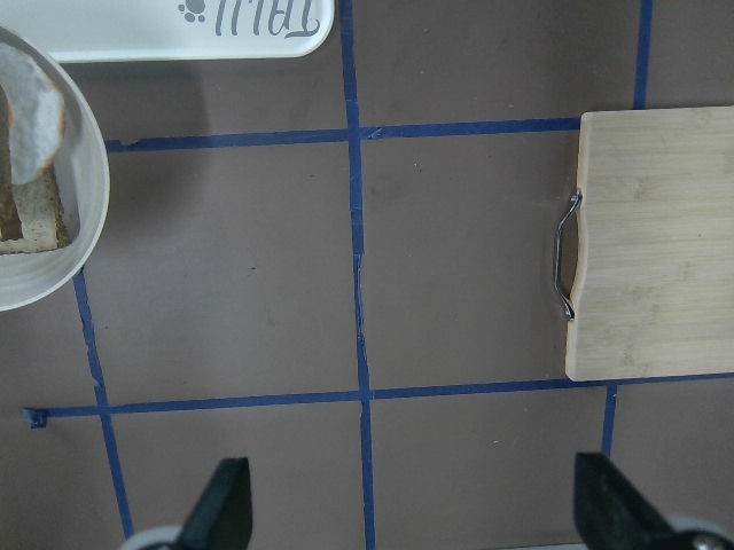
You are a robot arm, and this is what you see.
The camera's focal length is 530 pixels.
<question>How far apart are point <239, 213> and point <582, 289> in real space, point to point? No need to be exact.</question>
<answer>0.30m</answer>
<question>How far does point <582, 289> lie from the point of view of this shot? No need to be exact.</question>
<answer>0.47m</answer>
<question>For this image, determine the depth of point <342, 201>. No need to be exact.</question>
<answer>0.45m</answer>
